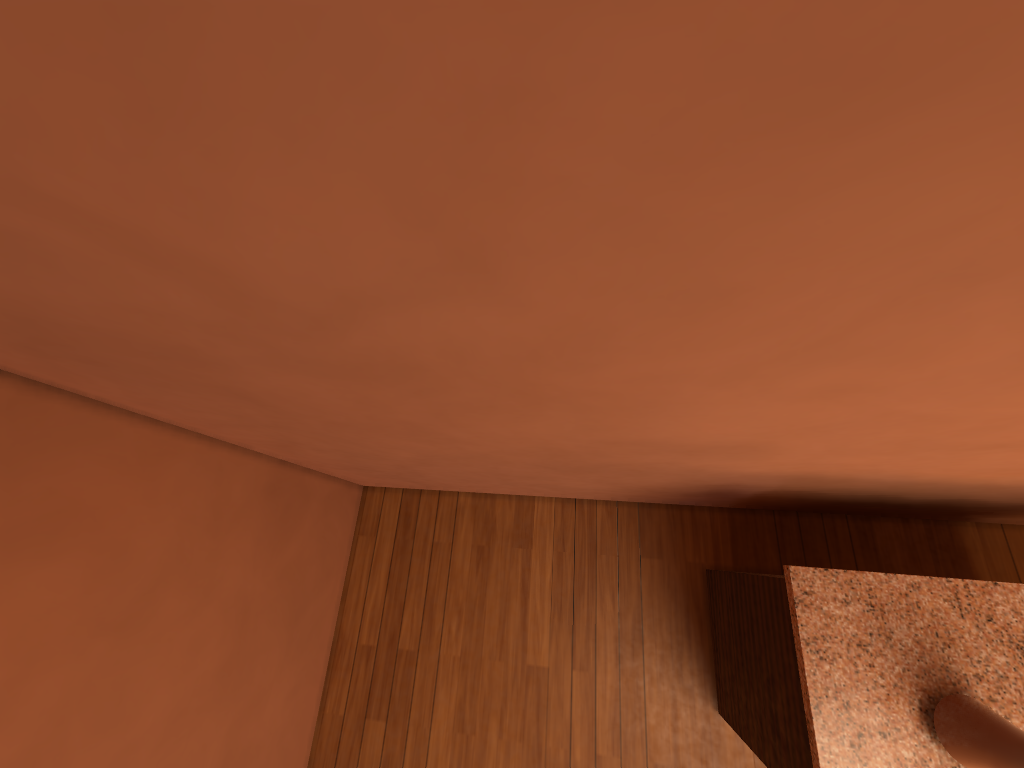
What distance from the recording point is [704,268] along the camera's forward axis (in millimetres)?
468

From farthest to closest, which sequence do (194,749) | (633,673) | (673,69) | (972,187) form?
(633,673), (194,749), (972,187), (673,69)

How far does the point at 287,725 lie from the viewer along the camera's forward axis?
2022 millimetres

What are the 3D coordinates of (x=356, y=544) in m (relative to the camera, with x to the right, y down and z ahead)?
(-0.952, 0.982, 2.569)

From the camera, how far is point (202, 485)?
1540mm

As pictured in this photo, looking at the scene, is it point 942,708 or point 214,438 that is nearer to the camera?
point 942,708

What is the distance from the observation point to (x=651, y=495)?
2.145 meters

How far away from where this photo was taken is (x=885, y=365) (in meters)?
0.649

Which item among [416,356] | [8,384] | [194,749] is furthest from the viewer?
[194,749]

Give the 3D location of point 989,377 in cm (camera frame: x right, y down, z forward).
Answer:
(75.1, -1.0, 66.0)

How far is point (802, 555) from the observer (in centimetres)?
222.2

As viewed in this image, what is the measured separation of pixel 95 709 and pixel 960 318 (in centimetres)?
214.1

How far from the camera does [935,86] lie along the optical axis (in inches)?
10.98

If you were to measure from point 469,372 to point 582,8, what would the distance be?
1.957 ft

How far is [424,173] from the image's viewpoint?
37.6cm

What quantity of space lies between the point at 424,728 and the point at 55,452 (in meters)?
2.064

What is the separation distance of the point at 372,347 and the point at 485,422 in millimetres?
454

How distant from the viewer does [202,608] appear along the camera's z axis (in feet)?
5.082

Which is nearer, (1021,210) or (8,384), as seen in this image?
(1021,210)

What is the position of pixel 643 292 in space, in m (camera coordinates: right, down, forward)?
(0.162, -0.113, 0.518)

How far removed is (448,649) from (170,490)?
63.40 inches

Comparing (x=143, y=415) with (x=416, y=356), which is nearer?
(x=416, y=356)

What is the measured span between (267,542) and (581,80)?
215.0 centimetres
